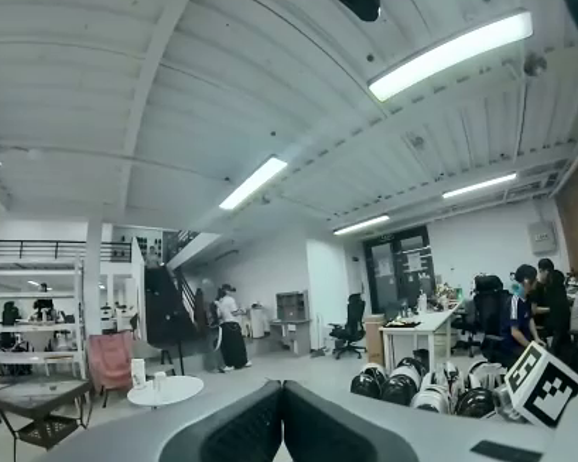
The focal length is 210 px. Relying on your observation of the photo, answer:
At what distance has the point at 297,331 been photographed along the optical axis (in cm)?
381.1

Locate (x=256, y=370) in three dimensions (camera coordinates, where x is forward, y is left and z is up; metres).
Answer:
(3.006, 0.532, -2.285)

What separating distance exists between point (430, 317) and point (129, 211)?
4801 millimetres

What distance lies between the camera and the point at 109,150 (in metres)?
1.931

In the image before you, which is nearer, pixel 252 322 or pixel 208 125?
pixel 208 125

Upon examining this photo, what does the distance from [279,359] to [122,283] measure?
7.085m

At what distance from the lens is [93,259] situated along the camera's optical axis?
256.6cm

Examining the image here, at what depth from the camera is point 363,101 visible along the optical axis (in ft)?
6.275

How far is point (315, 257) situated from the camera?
4.380m

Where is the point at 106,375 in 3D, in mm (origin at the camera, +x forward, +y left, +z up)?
(1774, 2326, -1704)

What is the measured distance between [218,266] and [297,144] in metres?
4.639

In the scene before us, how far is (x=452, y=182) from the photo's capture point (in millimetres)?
3202

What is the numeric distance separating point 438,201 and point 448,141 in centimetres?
192.1

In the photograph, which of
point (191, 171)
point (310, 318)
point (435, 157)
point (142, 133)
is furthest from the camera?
point (310, 318)

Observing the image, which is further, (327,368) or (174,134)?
(327,368)

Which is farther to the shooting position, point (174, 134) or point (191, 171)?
point (191, 171)

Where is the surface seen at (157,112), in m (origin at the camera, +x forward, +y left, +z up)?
(1.703, 1.156, 1.126)

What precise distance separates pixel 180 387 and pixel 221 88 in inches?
89.61

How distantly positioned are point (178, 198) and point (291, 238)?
2.339 metres

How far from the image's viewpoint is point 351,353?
3.557 metres

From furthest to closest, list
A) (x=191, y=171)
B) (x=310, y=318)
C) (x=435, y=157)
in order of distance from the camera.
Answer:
(x=310, y=318) > (x=435, y=157) > (x=191, y=171)

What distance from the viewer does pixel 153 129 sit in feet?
6.125

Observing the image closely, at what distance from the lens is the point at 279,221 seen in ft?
14.706
